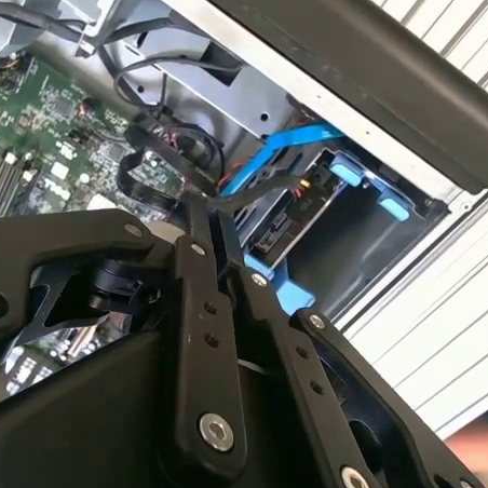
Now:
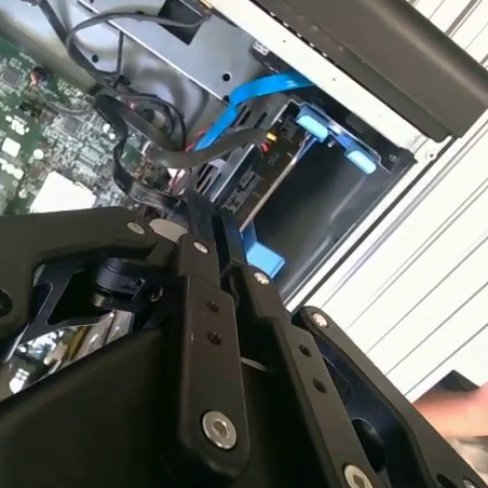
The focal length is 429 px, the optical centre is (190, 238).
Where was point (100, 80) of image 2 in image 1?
[144, 110]
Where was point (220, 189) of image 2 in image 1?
[255, 227]
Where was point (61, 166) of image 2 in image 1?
[105, 189]
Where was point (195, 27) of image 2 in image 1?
[235, 71]
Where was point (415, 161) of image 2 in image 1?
[449, 211]
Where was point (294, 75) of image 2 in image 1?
[328, 126]
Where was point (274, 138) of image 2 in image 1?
[308, 185]
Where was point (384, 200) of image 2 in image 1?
[417, 246]
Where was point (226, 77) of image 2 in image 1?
[264, 116]
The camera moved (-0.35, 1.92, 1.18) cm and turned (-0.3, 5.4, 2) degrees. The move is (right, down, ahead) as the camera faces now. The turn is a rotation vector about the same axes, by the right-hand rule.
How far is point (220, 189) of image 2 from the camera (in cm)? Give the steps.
Same point in image 1: (255, 227)
Lens distortion: small
Corrected for the turn = (255, 227) rotated by (0.3, -5.4, -2) degrees = (214, 223)
Disparity in y = 223 − 189 = 34 px
Pixels from centre = 223 − 238 = -15 px
Depth = (focal length × move down − pixels from centre × move ahead) / disparity = (429 × 1.92 − (-15) × 1.18) / 34 = (823.68 − (-17.7)) / 34 = 841.38 / 34 = 24.7 cm
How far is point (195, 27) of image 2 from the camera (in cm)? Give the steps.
Same point in image 1: (235, 71)
Lens distortion: small
Corrected for the turn = (235, 71) rotated by (0.3, -5.4, -2) degrees = (189, 68)
Disparity in y = 68 − 27 = 41 px
Pixels from centre = 68 − 238 = -170 px
Depth = (focal length × move down − pixels from centre × move ahead) / disparity = (429 × 1.92 − (-170) × 1.18) / 41 = (823.68 − (-200.6)) / 41 = 1024.28 / 41 = 25.0 cm
